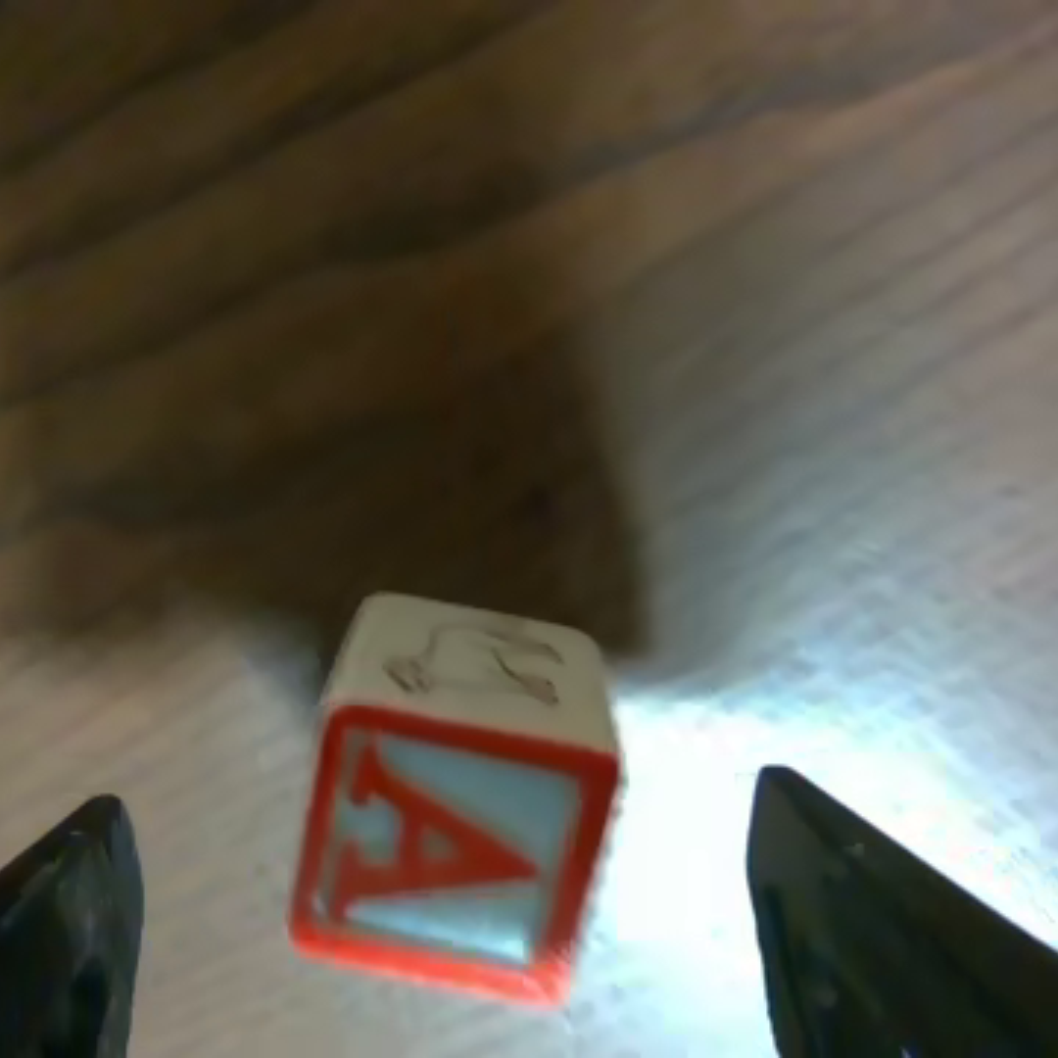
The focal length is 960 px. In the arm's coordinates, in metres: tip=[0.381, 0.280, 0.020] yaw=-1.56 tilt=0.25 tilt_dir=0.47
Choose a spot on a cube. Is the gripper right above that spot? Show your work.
Cube: pixel (474, 771)
Going straight down, the gripper lands at: (417, 874)
Error right in the image: about 0.005 m
Error up in the image: about 0.013 m
Image right, in the arm's axes = (cos(yaw), sin(yaw)) = (cos(-1.56), sin(-1.56)) = (0.011, -1.000)
Image up, in the arm's axes = (-sin(yaw), cos(yaw)) = (1.000, 0.011)
Move = error right * image right + error up * image up = 0.005 * (0.011, -1.000) + 0.013 * (1.000, 0.011) = (0.013, -0.005) m
New position = tip + move = (0.381, 0.280) + (0.013, -0.005) = (0.394, 0.275) m
Length of the move = sqrt(0.013^2 + (-0.005)^2) = 0.014 m
Lined up (within 0.02 m)? 0.014 < 0.02, so yes
